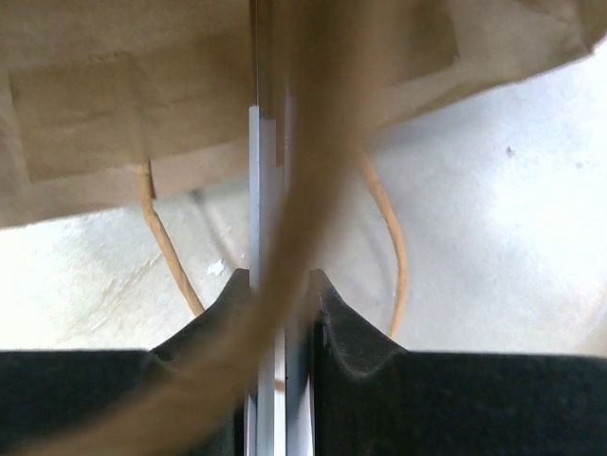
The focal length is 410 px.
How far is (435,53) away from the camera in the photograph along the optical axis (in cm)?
13.7

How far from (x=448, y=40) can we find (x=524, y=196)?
75 millimetres

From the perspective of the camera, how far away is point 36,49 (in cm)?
14.6

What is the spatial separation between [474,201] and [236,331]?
0.409 feet

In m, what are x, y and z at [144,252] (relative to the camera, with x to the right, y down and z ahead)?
(-0.071, 0.011, 0.179)

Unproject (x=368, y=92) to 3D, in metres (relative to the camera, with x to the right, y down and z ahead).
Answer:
(0.023, -0.048, 0.146)

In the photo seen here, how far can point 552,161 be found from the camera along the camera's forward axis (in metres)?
0.17

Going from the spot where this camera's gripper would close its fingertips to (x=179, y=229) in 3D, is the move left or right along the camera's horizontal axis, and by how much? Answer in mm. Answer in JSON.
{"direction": "left", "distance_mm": 46}

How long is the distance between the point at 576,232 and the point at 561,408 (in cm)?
17.0

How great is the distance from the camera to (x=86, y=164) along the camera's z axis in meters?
0.15

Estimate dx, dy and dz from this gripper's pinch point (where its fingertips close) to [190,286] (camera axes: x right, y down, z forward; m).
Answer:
(-0.043, 0.008, 0.031)

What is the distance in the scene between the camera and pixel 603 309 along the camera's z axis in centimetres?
17.8

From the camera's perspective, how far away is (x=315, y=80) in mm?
147

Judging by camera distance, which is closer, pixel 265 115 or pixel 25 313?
pixel 265 115

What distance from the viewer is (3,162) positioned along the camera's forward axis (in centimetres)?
14.6

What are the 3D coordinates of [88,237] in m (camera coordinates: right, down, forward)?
(-0.096, 0.004, 0.178)

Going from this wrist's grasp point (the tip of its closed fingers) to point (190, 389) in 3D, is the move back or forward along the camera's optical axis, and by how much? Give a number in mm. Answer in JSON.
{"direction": "back", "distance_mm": 117}

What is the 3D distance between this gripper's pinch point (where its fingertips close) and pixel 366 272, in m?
0.04

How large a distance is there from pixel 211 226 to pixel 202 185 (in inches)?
0.87

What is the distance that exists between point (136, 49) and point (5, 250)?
0.11 metres

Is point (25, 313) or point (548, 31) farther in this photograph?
point (25, 313)

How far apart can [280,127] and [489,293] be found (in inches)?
4.44

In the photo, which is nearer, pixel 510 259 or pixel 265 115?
pixel 265 115

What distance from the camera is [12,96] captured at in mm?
145

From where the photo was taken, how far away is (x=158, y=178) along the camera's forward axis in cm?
15.7
